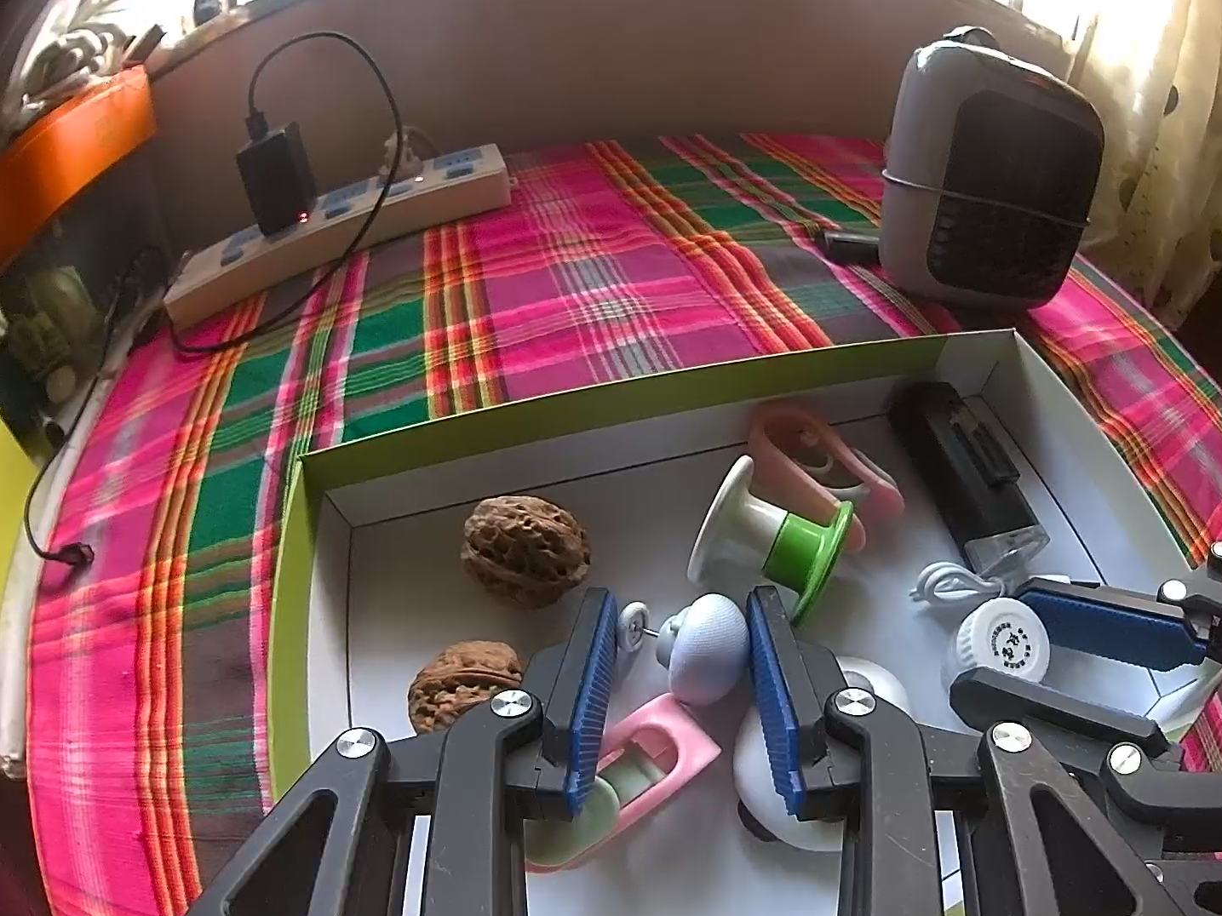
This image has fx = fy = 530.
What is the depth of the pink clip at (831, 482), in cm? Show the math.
Physical span ≈ 4.8 cm
Endpoints: (750, 432), (892, 520)
Apparent span = √((892 - 750)² + (520 - 432)²) = 167 px
Distance from the camera = focal length · physical span / apparent span = 530 · 4.8 / 167 = 15.2 cm
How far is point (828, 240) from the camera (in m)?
0.25
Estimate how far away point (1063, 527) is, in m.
0.15
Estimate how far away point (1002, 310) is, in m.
0.23
